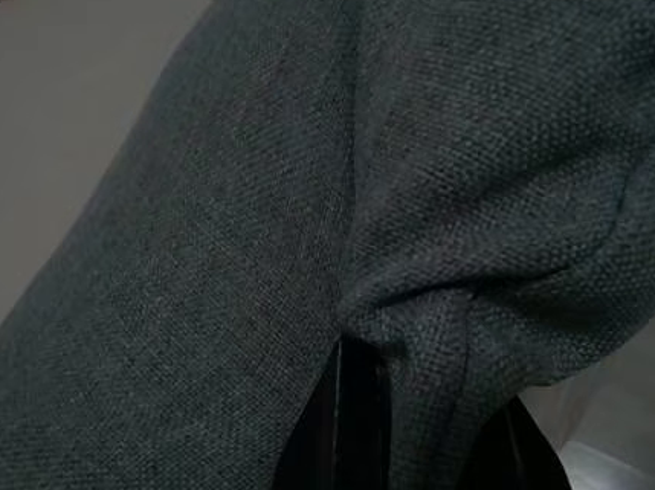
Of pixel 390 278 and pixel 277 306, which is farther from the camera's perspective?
pixel 277 306

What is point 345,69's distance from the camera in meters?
0.114

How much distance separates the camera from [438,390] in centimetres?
7.0

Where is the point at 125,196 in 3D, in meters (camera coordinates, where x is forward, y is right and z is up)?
(0.130, -0.041, 0.010)

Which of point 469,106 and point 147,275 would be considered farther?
point 147,275

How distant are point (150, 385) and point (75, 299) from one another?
0.028 meters

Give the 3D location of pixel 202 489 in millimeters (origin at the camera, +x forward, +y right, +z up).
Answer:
(94, -19, -37)

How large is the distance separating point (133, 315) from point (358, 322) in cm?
4.9

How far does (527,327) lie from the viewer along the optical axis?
75 mm

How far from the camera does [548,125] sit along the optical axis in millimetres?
69

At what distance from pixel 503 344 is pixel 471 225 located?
0.015m

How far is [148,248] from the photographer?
118 millimetres

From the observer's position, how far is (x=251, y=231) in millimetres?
112

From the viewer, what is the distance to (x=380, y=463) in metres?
0.067

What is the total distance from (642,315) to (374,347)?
33 mm

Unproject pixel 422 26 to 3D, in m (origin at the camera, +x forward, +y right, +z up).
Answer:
(0.085, 0.013, 0.030)

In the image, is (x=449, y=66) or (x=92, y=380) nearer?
(x=449, y=66)

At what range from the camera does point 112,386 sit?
0.104 meters

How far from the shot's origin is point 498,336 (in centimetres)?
7.3
